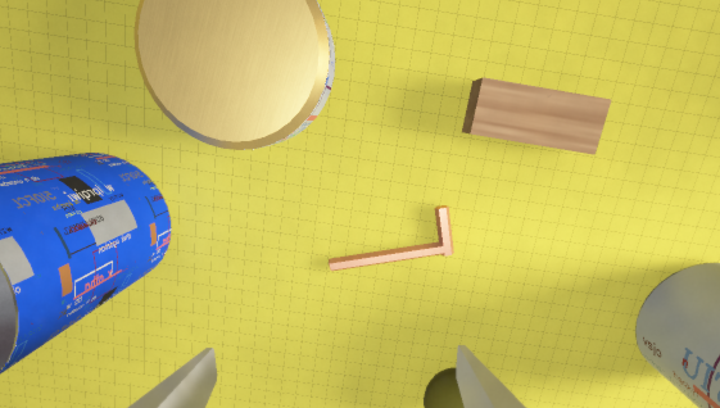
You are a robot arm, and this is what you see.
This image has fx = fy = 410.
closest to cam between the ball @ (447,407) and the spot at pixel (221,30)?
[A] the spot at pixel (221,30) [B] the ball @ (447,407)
A
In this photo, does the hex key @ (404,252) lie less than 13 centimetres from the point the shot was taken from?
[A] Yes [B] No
B
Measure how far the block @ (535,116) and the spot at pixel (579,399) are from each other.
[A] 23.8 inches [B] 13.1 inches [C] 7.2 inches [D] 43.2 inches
C
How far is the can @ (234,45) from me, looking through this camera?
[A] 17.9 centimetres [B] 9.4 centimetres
A
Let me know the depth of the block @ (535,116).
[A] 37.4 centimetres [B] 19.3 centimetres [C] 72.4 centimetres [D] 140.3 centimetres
B
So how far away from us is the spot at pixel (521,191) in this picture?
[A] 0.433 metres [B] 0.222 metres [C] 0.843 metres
B
